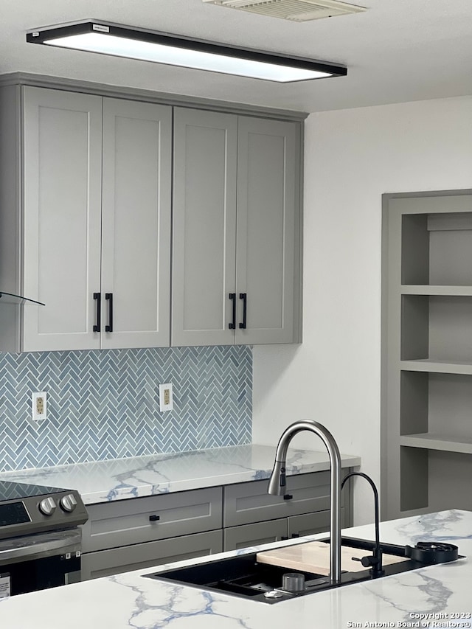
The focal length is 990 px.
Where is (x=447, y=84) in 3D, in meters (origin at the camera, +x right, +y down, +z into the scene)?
(0.84, -0.92, 3.93)

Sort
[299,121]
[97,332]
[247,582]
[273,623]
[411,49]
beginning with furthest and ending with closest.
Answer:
1. [299,121]
2. [97,332]
3. [411,49]
4. [247,582]
5. [273,623]

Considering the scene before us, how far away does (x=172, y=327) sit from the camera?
4.22 meters

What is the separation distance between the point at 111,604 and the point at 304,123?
3081 millimetres

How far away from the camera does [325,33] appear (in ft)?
10.1

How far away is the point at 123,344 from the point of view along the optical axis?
13.3ft

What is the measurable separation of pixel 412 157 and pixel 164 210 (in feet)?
3.71

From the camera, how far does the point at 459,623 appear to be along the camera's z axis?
6.58ft

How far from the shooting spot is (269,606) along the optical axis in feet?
7.04

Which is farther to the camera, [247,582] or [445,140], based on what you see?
[445,140]

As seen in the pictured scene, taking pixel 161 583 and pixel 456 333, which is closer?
pixel 161 583

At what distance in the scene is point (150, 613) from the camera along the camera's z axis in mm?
2070

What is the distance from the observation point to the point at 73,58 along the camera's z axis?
349cm

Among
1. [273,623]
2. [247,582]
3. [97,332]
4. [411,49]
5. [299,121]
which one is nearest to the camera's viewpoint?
[273,623]

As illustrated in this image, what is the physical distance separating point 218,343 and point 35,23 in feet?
6.04

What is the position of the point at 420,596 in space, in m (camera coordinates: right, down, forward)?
(0.41, 0.63, 2.21)

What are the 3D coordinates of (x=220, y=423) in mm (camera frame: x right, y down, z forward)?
(-75, 539, 4875)

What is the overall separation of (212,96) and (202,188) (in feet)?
1.31

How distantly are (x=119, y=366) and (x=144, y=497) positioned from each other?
2.82ft

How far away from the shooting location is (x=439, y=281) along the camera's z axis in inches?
181

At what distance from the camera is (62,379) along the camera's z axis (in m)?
4.25

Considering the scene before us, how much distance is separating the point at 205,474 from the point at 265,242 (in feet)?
3.86

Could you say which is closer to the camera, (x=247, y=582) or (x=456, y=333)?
(x=247, y=582)
